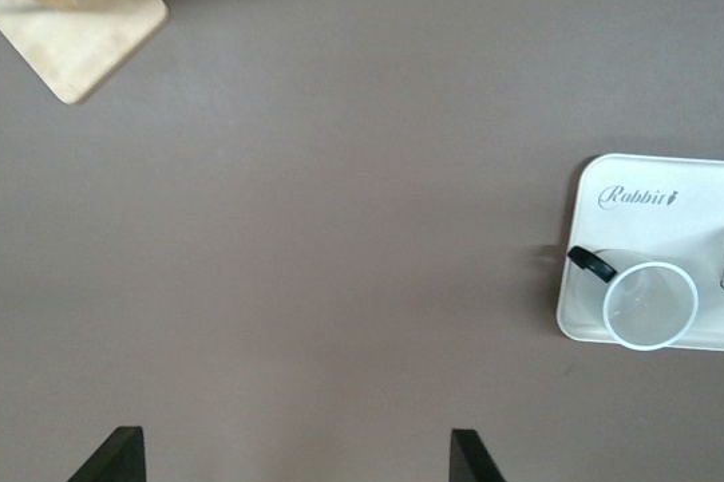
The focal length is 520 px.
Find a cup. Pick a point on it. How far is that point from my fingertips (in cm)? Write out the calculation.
Where the fingertips would meet: at (296, 456), depth ≈ 16.4 cm
Cup: at (649, 305), depth ≈ 60.3 cm
Ahead = object depth - fingertip depth = 60.3 - 16.4 = 43.9 cm
Right of the fingertips ≈ 38.6 cm
Down from the fingertips ≈ -0.8 cm
Distance = √(ahead² + right² + down²) = √(43.9² + 38.6² + (-0.8)²) = 58.5 cm
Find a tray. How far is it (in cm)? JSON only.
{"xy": [647, 200], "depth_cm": 58.8}
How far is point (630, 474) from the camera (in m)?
0.668
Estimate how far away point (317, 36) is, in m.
0.565
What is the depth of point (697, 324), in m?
0.619
